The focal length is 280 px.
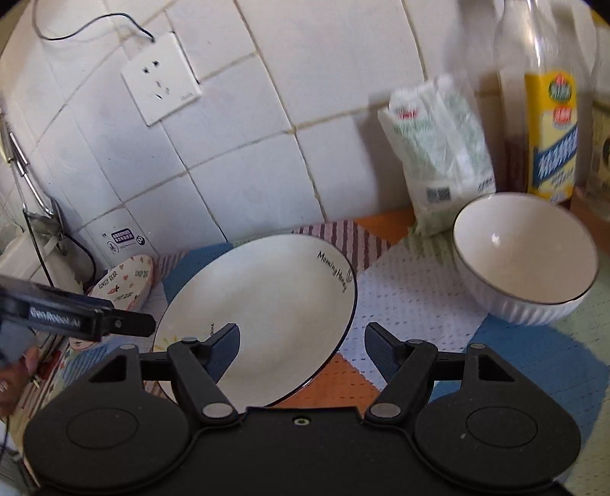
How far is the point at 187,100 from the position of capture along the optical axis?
273mm

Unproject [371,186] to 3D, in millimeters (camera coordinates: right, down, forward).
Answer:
(86, -89, 314)

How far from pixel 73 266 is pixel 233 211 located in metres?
0.433

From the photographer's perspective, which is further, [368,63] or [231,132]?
[231,132]

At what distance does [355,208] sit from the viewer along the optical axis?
0.338 meters

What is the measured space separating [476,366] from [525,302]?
90 millimetres

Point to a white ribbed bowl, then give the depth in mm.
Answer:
[526, 263], 182 mm

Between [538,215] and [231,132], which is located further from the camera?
[231,132]

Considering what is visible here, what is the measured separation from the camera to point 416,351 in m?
0.085

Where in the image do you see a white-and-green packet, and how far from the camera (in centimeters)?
[442, 153], 22.2 centimeters

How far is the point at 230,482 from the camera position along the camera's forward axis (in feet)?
0.124

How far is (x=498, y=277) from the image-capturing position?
19.3 cm

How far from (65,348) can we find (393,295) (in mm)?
527

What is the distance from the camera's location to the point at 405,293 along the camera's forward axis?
235mm

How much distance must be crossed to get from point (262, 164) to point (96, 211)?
32.9 centimetres

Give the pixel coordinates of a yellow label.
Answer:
(549, 126)

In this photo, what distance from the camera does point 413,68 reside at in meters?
0.216

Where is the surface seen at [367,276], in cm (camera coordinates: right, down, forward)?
(6.6, 1.2, 26.6)

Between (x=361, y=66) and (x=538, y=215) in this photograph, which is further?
(x=361, y=66)

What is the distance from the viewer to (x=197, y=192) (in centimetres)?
36.0
